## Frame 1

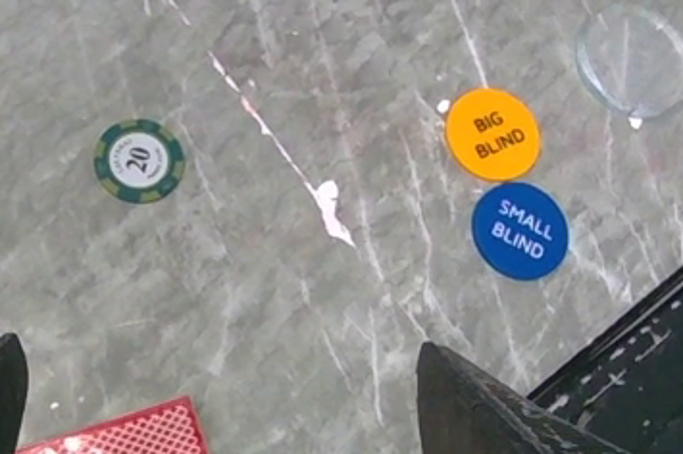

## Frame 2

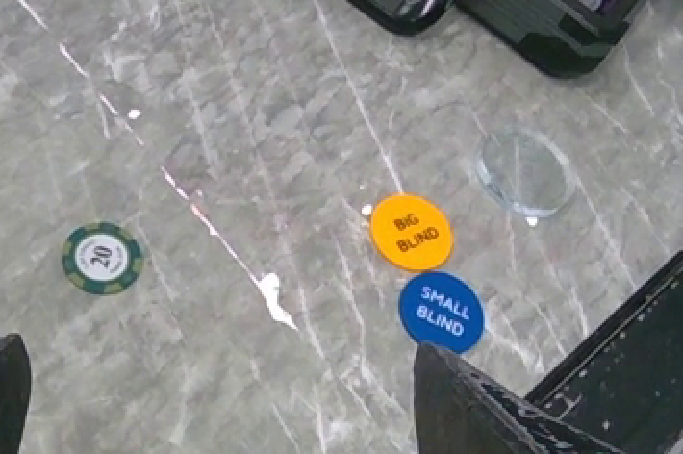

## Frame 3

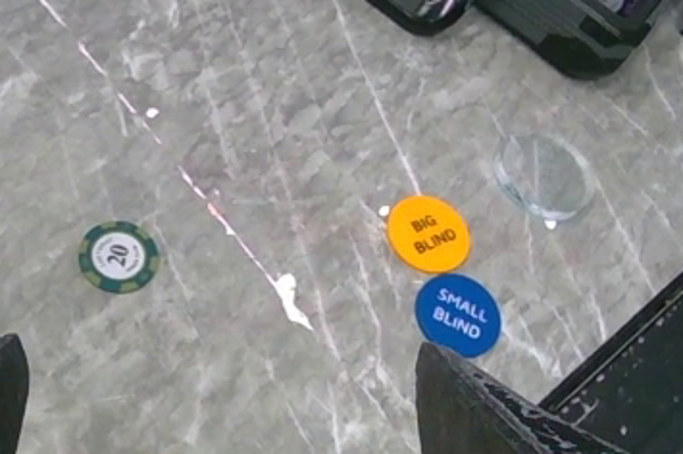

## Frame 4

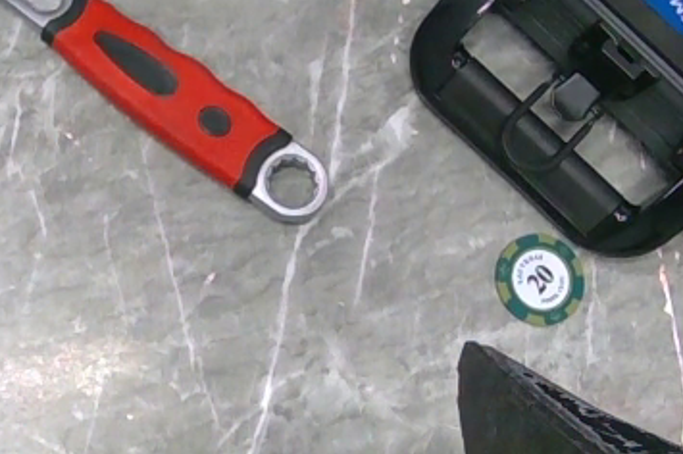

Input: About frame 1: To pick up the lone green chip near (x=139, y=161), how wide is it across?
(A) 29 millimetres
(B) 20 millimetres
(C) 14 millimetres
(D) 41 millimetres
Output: D
